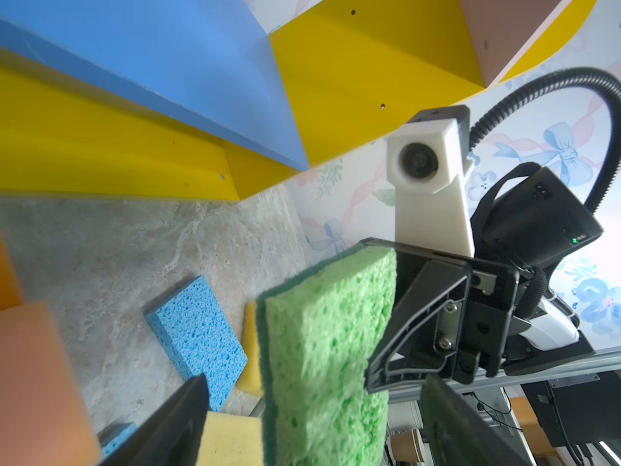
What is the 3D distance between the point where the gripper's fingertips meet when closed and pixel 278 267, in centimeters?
44.1

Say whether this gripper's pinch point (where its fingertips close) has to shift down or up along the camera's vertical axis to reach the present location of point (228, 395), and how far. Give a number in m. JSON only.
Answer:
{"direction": "down", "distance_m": 0.117}

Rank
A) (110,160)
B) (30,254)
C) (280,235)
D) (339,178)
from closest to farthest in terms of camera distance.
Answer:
(30,254), (110,160), (280,235), (339,178)

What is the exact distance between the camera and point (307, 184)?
80.5cm

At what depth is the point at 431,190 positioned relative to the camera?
0.145 meters

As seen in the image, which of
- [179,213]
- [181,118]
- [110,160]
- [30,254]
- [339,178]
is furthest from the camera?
[339,178]

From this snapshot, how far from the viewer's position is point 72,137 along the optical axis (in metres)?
0.224

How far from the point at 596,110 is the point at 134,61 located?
874 mm

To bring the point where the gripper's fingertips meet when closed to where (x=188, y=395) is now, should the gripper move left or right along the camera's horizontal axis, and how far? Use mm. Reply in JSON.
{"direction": "left", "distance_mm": 38}

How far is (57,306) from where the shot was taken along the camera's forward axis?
18.9 centimetres

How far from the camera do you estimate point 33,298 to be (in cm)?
17.9

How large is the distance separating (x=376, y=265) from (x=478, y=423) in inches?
2.05

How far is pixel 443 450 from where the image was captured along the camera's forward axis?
0.253 ft

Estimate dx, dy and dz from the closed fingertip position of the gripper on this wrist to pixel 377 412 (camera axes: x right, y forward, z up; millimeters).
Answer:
(31, 28, -27)

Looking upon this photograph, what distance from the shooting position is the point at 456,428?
0.068 metres

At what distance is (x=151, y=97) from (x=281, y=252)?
17.33 inches

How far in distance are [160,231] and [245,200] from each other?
208 millimetres

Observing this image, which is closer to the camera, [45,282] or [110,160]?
[45,282]

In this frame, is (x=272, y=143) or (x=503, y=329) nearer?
(x=503, y=329)

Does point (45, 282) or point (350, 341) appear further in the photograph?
point (45, 282)

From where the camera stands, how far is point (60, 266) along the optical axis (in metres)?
0.198

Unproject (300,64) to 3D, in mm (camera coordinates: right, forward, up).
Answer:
(-14, 397, 236)

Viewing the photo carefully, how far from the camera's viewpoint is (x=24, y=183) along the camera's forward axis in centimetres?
18.5

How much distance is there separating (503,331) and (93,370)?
0.927ft

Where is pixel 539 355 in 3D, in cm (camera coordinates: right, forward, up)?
(34.7, 38.4, -17.3)

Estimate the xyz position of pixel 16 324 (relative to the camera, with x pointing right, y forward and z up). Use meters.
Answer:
(-0.165, 0.148, -0.048)

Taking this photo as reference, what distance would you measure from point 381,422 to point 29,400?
0.619 feet
